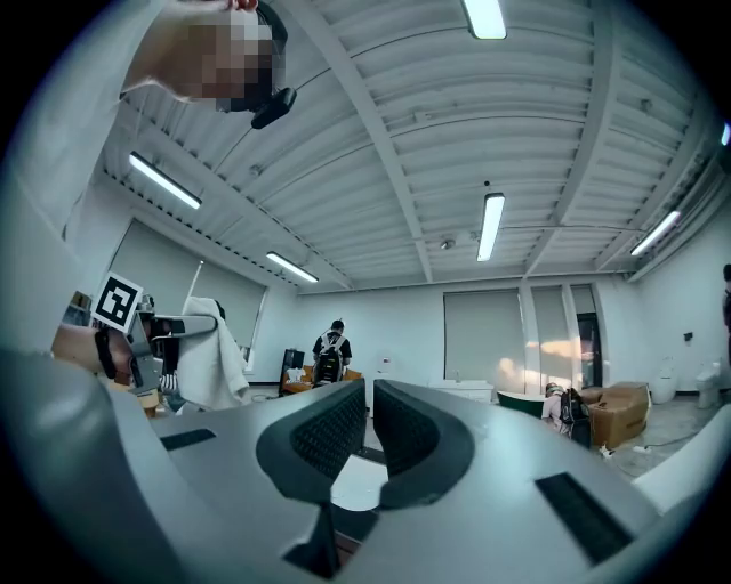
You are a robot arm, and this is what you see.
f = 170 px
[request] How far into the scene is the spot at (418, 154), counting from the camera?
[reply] Roughly 130.9 cm from the viewpoint.
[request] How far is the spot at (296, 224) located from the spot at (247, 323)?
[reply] roughly 292.2 cm
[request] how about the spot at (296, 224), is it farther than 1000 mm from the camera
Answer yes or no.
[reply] Yes.
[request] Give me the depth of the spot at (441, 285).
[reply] Maybe 351.7 cm.
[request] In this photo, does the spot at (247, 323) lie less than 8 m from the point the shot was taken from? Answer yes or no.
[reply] Yes.
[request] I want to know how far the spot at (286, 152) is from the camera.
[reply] Maybe 131.3 cm.
